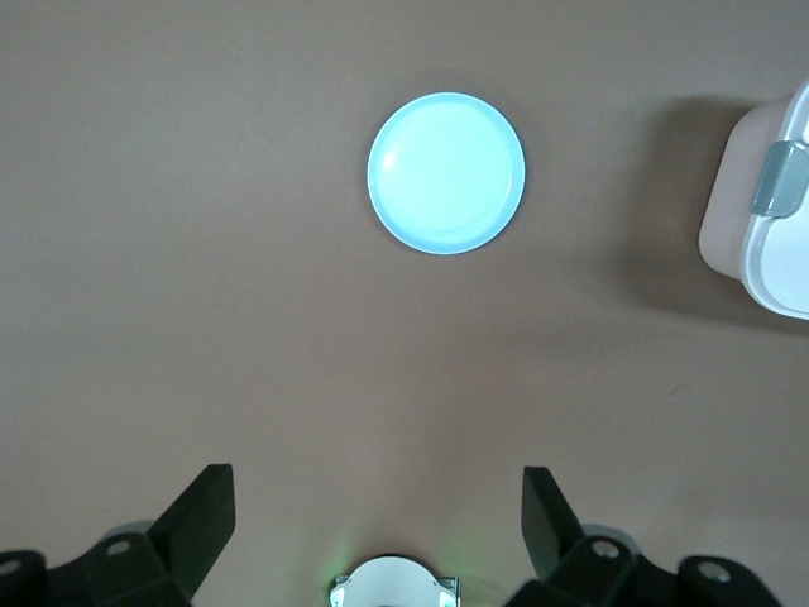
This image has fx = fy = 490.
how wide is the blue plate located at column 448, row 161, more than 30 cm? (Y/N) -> N.
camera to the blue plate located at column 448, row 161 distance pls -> About 586 mm.
